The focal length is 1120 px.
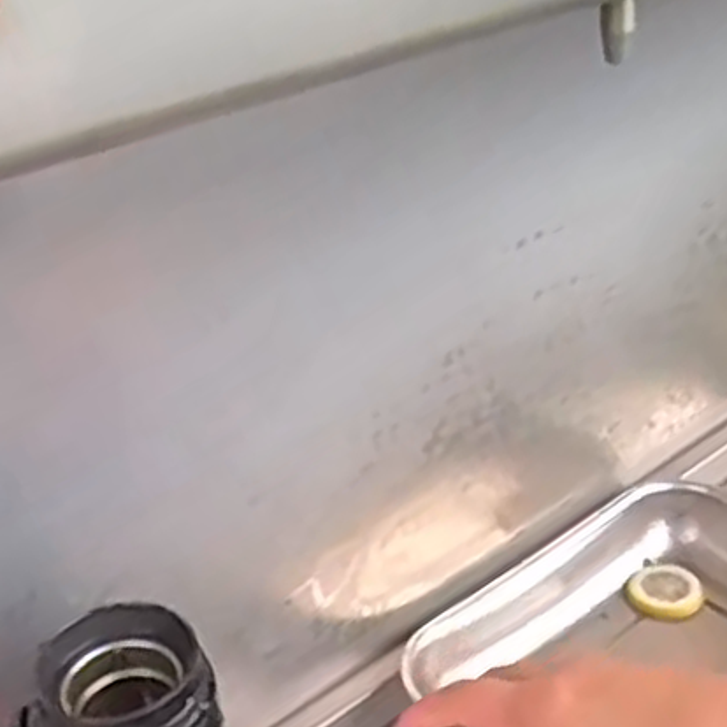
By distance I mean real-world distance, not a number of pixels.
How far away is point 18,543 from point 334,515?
17.6cm

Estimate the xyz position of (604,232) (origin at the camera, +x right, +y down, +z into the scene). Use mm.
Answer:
(148, -80, 687)

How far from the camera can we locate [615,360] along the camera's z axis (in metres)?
0.742

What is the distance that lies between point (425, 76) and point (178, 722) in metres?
0.337

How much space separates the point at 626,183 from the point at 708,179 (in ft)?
0.308

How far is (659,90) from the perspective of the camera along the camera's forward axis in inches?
27.15

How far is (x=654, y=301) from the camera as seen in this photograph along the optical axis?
0.755m

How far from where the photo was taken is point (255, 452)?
56.9 centimetres

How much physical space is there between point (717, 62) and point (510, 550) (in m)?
0.341

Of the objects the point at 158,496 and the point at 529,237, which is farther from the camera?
the point at 529,237

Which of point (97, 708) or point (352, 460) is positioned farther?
point (352, 460)

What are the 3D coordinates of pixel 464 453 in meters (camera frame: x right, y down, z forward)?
(0.061, 0.055, 0.673)

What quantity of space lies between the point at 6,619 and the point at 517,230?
0.339 m

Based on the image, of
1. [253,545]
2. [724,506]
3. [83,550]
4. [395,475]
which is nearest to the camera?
[83,550]

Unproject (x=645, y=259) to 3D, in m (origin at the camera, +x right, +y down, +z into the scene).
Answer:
(0.183, -0.068, 0.726)

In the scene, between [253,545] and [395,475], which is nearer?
[253,545]

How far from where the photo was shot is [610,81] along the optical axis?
652 mm

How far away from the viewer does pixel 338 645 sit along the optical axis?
2.130ft

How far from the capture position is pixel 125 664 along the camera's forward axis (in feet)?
1.527

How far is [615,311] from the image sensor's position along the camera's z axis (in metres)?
0.717

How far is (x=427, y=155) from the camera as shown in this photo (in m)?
0.596

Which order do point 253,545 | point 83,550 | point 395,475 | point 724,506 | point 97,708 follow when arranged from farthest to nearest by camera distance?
point 724,506 → point 395,475 → point 253,545 → point 83,550 → point 97,708
